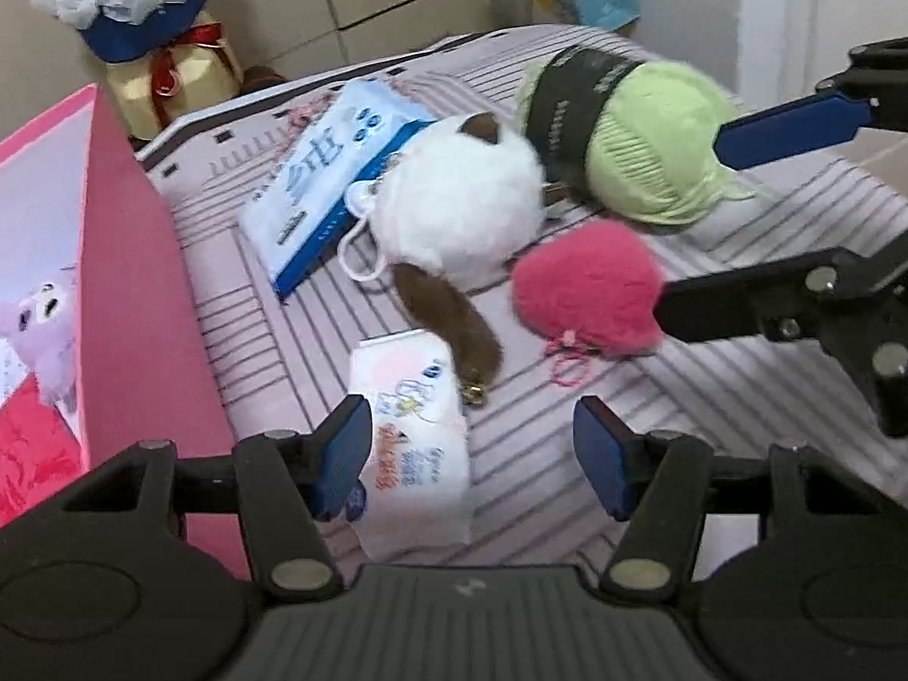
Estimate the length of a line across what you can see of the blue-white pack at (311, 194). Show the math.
Real span ≈ 11.7 cm
Edge pixels: (259, 258), (396, 92)
Apparent span = sqrt((396 - 259)^2 + (258 - 92)^2) = 215 px
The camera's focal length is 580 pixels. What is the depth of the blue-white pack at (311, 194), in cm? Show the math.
Distance = focal length * real span / apparent span = 580 * 11.7 / 215 = 31.6 cm
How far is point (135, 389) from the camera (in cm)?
14.9
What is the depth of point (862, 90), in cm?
14.8
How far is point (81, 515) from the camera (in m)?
0.060
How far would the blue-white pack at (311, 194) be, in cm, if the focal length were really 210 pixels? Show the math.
Distance = focal length * real span / apparent span = 210 * 11.7 / 215 = 11.4 cm
